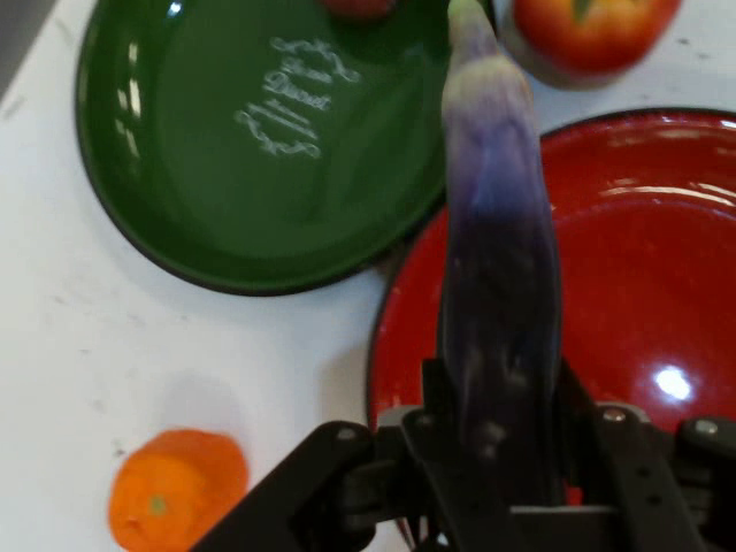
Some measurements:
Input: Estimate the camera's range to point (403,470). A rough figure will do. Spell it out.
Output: Five inches
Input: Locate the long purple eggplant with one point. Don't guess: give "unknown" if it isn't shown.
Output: (496,265)
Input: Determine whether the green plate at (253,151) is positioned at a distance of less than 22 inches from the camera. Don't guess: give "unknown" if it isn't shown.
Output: Yes
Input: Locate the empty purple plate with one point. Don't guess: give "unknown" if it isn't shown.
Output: unknown
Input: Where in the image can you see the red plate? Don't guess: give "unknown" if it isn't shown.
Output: (643,289)
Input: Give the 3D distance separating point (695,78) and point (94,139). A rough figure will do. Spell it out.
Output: Twelve inches
